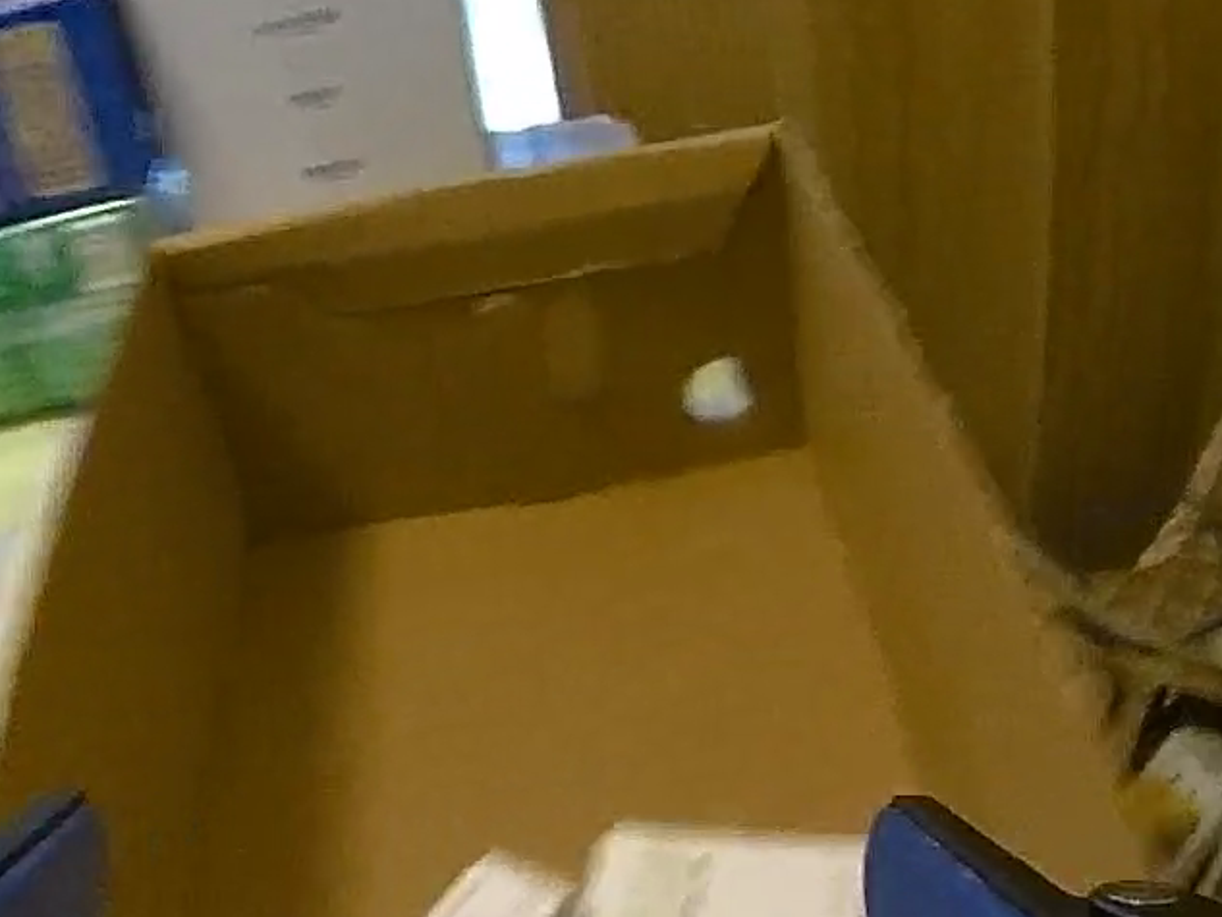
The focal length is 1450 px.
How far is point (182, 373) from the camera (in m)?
0.456
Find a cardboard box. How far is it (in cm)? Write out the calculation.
Pixel: (292, 10)
Edges: (146, 67), (460, 3)
Size in the image = sqrt((460 - 146)^2 + (67 - 3)^2) = 320 px
Physical size ≈ 12.7 cm
Depth = focal length * physical size / size in the image = 1450 * 12.7 / 320 = 57.5 cm
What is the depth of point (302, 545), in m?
0.514
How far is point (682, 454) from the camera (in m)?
0.504
